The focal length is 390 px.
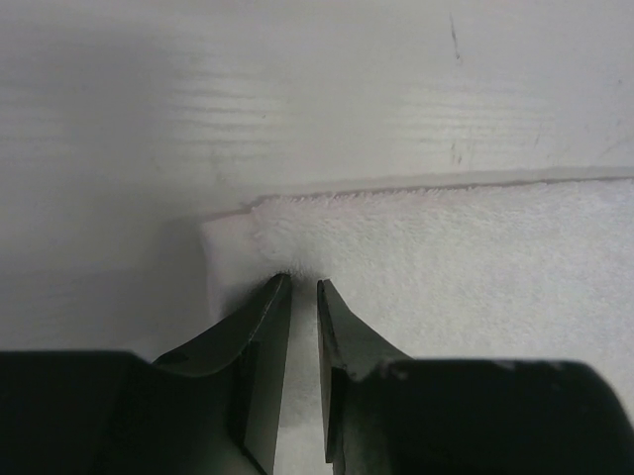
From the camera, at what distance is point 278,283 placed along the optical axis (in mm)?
135

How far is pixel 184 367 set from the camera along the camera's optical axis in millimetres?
67

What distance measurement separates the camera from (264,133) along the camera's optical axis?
0.135 metres

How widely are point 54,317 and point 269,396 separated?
0.077 meters

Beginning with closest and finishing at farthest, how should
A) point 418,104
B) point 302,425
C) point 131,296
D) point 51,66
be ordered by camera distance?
point 51,66 → point 131,296 → point 418,104 → point 302,425

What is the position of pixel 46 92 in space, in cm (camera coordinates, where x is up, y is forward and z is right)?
(4.2, 10.8, -7.6)

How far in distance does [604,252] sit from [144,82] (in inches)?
10.18

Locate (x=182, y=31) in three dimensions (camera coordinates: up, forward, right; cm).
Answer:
(6.4, 11.7, -4.0)

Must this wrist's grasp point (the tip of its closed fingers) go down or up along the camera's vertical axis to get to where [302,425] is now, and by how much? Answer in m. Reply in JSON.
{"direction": "down", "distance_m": 0.066}

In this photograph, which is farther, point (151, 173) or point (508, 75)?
point (508, 75)

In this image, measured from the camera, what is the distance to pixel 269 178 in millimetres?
140

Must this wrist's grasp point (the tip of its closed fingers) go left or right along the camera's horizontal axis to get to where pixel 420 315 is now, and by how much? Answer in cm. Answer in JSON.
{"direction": "right", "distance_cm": 5.5}

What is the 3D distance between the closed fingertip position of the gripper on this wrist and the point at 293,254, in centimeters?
1.3

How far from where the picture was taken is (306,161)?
0.144 metres

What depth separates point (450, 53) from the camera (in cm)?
15.5

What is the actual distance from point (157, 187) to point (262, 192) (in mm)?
35

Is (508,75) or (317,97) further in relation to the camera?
(508,75)

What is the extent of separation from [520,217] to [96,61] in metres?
0.189

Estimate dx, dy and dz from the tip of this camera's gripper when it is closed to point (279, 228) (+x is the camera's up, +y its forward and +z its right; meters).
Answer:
(0.022, -0.005, -0.008)

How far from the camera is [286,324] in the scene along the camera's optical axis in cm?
14.7

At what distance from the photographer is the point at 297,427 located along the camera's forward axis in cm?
17.6

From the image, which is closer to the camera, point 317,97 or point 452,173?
point 317,97

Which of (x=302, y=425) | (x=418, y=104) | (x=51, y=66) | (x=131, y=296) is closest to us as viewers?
(x=51, y=66)

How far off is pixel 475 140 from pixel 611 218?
0.388 feet

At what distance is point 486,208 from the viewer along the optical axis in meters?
0.182

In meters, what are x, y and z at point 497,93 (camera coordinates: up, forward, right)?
(0.065, 0.170, 0.080)

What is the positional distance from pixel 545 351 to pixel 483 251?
0.099 m
